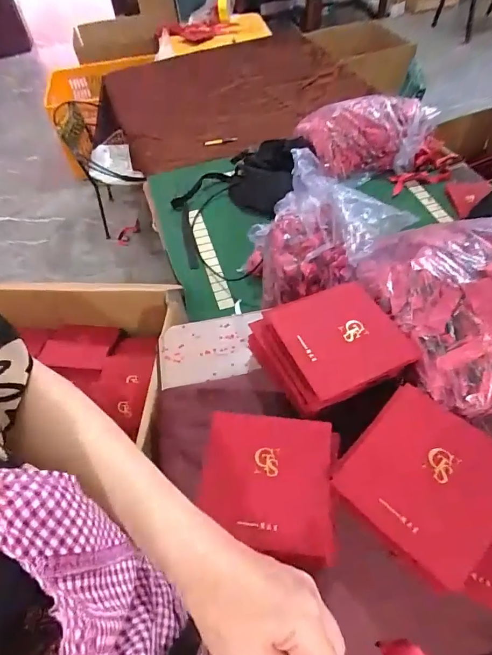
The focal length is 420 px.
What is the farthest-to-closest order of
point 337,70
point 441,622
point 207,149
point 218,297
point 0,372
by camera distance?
point 337,70
point 207,149
point 218,297
point 441,622
point 0,372

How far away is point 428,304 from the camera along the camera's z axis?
0.54m

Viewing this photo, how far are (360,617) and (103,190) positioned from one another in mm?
2264

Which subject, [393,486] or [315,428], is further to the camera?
[315,428]

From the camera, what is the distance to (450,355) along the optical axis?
20.03 inches

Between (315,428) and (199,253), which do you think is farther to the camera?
(199,253)

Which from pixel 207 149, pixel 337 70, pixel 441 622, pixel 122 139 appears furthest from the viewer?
pixel 122 139

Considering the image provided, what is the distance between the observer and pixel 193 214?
4.066 ft

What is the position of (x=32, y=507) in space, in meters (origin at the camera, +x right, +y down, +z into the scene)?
(-0.101, 0.085, 0.200)

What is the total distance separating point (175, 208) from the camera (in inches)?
50.74

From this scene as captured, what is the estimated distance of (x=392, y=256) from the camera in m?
0.62

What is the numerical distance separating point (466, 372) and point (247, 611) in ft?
1.25

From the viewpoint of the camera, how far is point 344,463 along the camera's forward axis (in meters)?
0.45

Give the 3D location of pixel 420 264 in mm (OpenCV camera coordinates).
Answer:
(233, -85, 565)

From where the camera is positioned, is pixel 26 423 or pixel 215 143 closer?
pixel 26 423

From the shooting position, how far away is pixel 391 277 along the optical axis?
58.3cm

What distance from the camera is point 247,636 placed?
24.3cm

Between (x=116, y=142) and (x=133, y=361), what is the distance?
1.52m

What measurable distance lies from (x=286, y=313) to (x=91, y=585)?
1.302ft

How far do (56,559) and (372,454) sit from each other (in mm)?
332

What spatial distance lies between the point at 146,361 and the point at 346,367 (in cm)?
50.8

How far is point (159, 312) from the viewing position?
905 millimetres

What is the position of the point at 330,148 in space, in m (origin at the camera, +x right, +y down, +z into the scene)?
(0.254, -0.540, 1.275)
